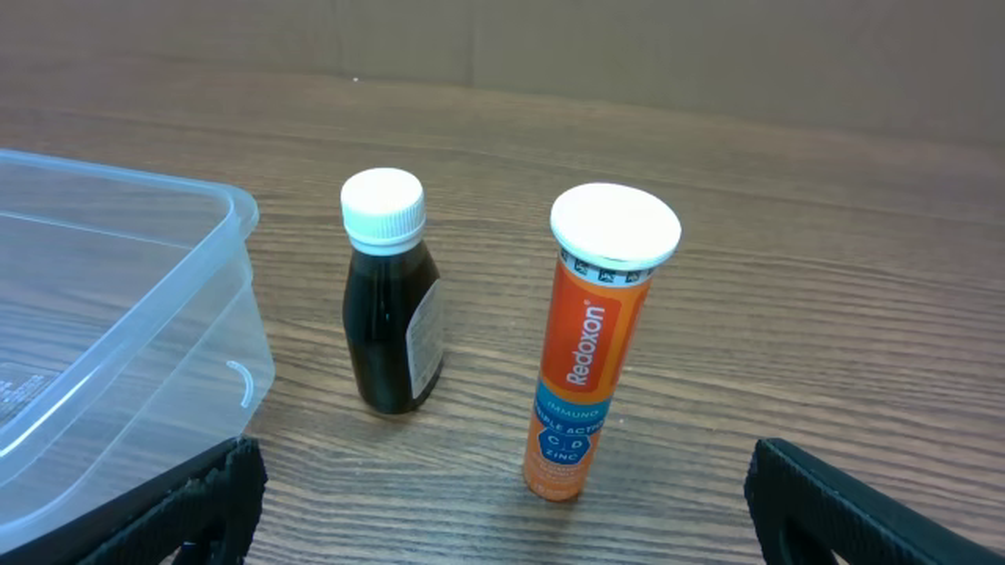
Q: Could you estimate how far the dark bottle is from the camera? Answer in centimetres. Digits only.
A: 20.0
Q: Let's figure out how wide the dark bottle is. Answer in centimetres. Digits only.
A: 3.9
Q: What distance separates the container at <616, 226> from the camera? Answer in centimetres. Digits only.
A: 13.2
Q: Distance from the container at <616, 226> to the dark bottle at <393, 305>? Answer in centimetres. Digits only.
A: 10.1
